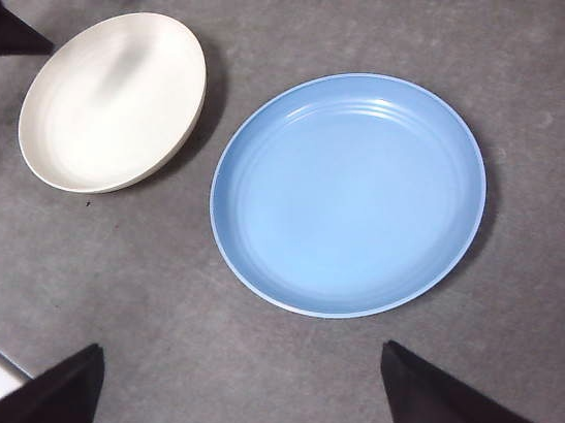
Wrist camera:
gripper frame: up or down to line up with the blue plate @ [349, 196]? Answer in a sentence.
For pointing at the blue plate @ [349, 196], the required vertical shift in the tool frame is down.
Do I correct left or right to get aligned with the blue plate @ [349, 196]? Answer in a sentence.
In this image, the blue plate @ [349, 196] sits on the gripper's right.
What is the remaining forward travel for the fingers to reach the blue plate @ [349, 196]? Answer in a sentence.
Projected onto the approach axis, the distance from the fingertips to the blue plate @ [349, 196] comes to 24.8 centimetres.
